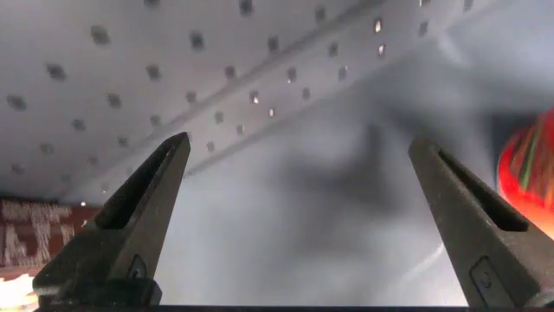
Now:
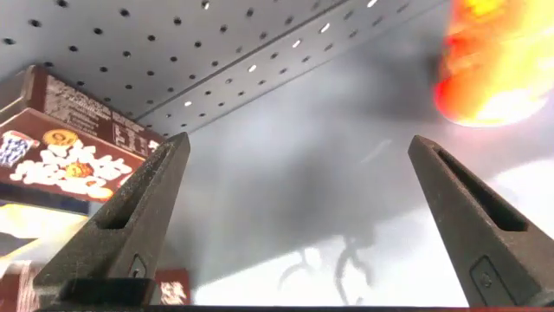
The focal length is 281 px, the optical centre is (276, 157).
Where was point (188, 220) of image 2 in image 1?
out of view
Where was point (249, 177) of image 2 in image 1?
[229, 278]
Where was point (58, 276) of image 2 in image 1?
on the gripper
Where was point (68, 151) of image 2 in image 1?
out of view
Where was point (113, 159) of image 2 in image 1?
[10, 280]
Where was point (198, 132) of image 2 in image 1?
hidden
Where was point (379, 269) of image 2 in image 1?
out of view
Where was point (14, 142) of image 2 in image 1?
out of view
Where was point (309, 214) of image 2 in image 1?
out of view
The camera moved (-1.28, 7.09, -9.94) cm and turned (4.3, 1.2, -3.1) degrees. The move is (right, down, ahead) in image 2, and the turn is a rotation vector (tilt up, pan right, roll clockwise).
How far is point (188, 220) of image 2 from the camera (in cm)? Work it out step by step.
In image 1: out of view, so can't triangulate
Depth ~ 28.2 cm
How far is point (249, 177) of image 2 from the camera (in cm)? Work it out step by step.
In image 1: (229, 278)
Lens distortion: small
With the camera's turn undone = (229, 278) rotated by (-4.3, -1.2, 3.1) degrees = (214, 301)
Disparity in y = 301 - 177 = 124 px
Pixels from centre = 301 - 157 = 144 px
Depth = (focal length * move down - pixels from centre * move ahead) / disparity = (281 * 7.09 - 144 * (-9.94)) / 124 = (1992.29 - (-1431.36)) / 124 = 3423.65 / 124 = 27.6 cm
